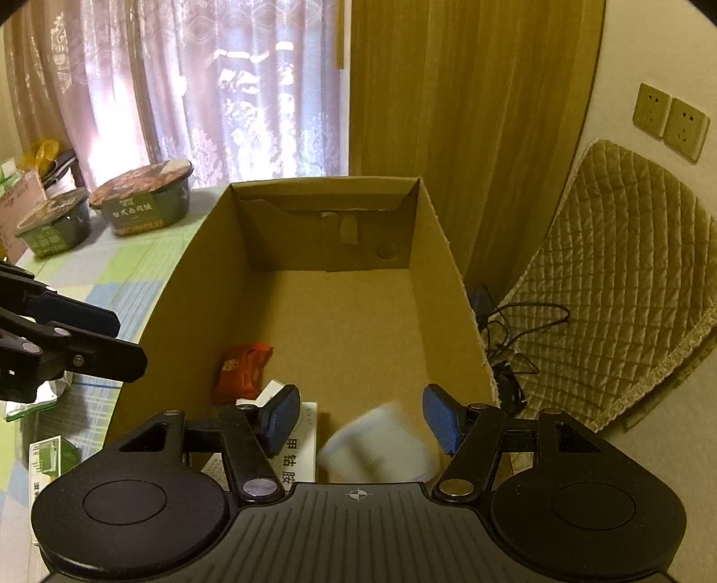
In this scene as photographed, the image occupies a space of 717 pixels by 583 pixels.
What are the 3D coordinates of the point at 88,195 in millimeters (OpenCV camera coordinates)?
(-525, -223, 461)

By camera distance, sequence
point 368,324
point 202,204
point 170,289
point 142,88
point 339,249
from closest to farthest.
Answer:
point 170,289 < point 368,324 < point 339,249 < point 202,204 < point 142,88

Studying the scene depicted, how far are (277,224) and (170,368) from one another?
0.697 ft

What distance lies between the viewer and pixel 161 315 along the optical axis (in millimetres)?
209

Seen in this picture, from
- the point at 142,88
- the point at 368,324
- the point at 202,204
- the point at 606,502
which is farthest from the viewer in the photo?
the point at 142,88

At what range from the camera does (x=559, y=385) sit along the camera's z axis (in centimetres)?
56.9

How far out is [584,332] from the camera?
1.680 ft

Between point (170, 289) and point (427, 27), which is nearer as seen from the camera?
point (170, 289)

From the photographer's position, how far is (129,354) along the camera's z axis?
0.120 meters

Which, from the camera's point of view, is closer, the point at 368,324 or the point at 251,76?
the point at 368,324

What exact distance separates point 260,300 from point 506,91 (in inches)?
22.48

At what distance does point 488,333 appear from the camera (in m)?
0.732

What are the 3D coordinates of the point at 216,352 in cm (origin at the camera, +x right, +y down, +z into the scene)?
(-13.8, 4.1, 30.3)

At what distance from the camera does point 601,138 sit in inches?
18.89

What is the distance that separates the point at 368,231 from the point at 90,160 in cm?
170.2

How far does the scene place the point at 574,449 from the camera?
67mm

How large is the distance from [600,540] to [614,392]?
530mm

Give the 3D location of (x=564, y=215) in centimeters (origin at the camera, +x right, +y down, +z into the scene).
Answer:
(41.2, -18.9, 56.1)

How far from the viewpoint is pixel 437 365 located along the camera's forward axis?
28.3 cm

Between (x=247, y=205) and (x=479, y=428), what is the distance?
0.341 metres

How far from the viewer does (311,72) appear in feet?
3.587

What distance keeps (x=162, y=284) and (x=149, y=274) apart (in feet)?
0.140

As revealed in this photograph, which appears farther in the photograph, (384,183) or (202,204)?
(202,204)
